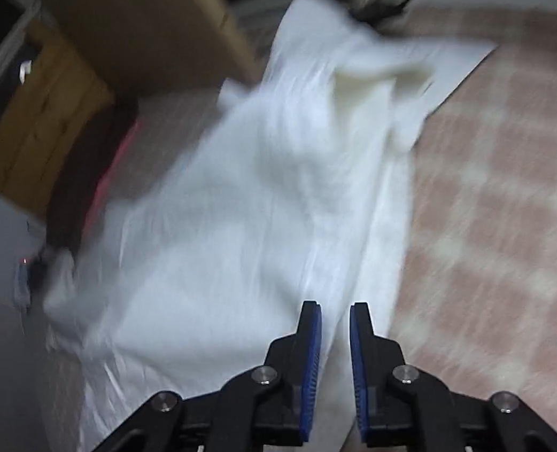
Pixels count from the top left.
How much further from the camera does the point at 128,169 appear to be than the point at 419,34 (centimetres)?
23.4 centimetres.

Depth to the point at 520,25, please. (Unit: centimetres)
14.9 centimetres.

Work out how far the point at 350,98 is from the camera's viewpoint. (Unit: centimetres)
16.6 centimetres.

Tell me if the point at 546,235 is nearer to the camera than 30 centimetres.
Yes.

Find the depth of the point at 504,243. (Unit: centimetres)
12.1 centimetres.

